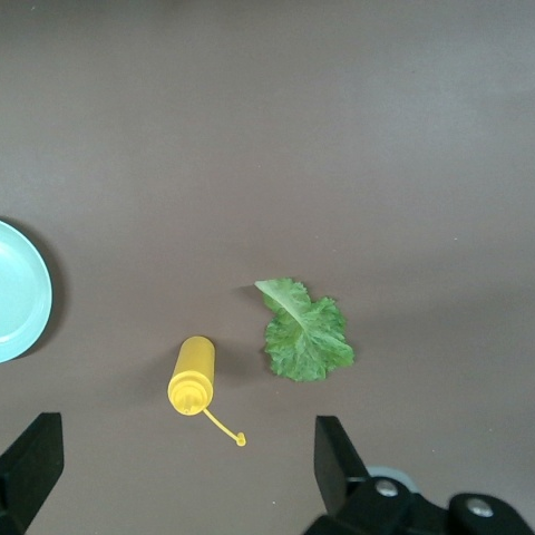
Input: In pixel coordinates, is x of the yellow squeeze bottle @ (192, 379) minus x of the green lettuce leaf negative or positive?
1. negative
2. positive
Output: 1
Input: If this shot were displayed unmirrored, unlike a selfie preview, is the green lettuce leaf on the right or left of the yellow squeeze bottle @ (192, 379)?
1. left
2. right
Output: 2
